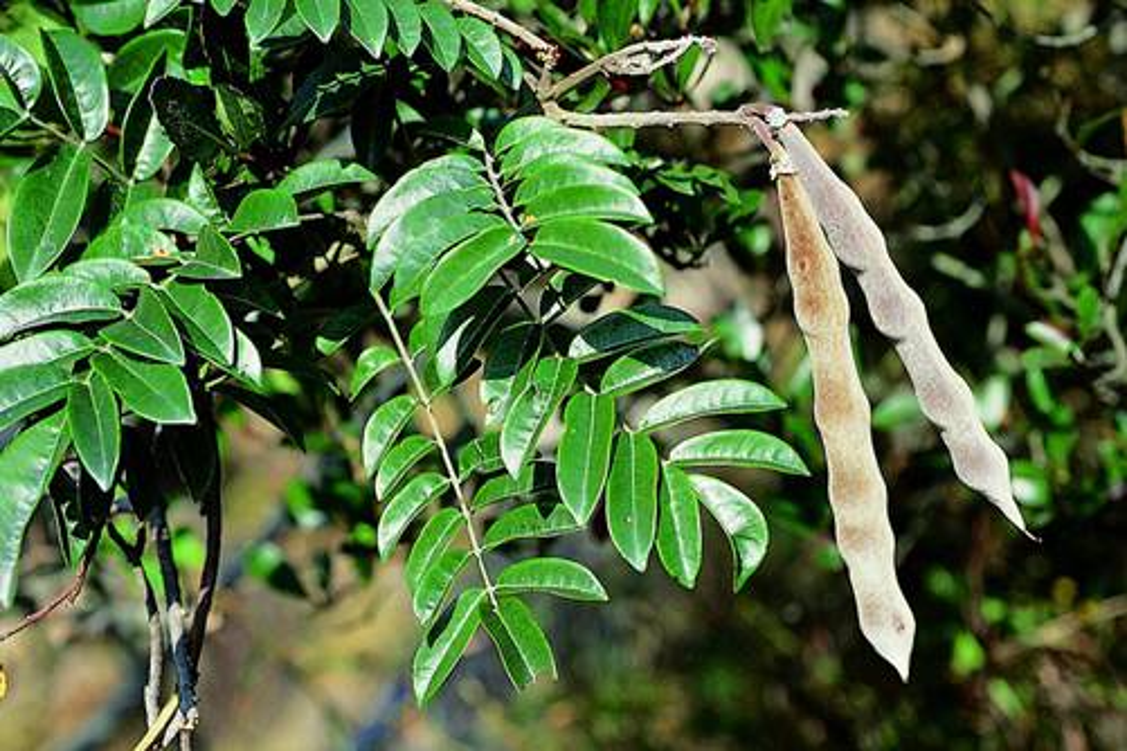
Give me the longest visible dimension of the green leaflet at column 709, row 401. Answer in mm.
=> roughly 34 mm
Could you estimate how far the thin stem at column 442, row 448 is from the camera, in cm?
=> roughly 58.3 cm
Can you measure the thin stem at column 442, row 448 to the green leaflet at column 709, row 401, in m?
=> roughly 0.070 m
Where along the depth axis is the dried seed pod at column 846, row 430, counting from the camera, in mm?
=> roughly 550 mm
